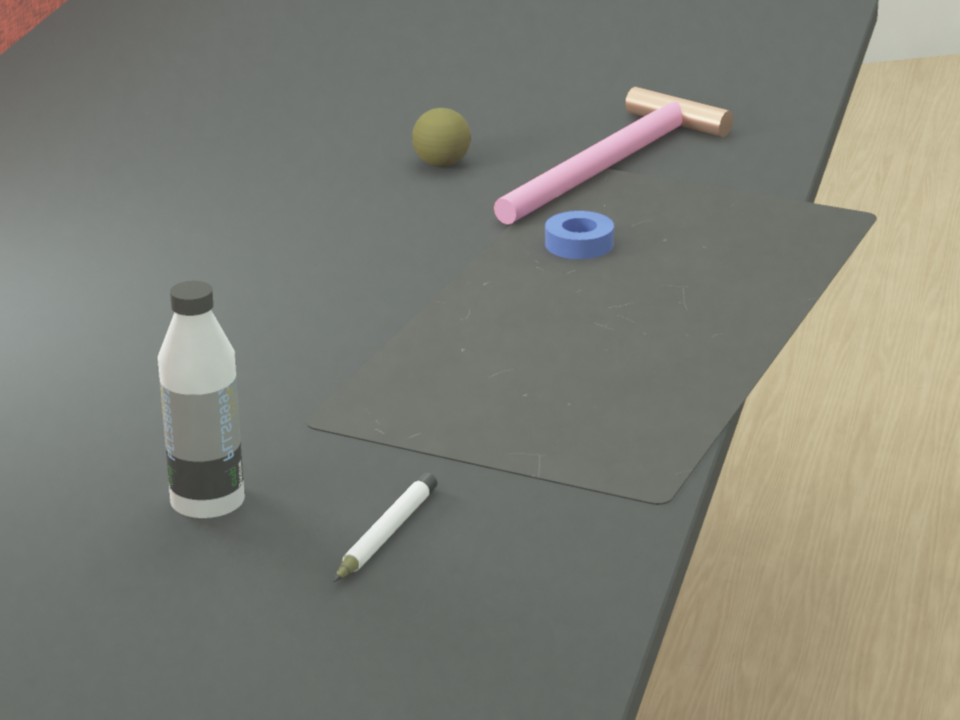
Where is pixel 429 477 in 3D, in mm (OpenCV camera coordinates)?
(-37, 87, 1762)

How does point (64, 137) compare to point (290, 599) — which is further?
point (64, 137)

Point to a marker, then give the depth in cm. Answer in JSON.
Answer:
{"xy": [386, 525], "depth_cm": 170.5}

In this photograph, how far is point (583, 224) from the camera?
2.150m

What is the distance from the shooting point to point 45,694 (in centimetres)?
155.2

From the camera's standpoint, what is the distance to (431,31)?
263.8 centimetres

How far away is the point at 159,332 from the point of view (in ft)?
6.575

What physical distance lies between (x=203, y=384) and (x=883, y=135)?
276.7 centimetres

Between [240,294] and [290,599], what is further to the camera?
[240,294]

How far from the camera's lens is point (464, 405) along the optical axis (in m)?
1.883

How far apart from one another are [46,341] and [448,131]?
1.567 ft

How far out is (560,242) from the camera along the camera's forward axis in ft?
6.937

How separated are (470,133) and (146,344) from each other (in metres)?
0.457

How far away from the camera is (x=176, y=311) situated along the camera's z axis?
1.680 metres

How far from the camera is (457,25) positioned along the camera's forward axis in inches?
104.48

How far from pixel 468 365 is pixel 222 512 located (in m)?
0.288

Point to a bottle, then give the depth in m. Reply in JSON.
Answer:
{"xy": [200, 407], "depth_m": 1.699}

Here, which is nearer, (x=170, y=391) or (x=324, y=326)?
(x=170, y=391)

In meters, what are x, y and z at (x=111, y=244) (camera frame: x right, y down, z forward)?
(-0.334, -0.105, 2.159)
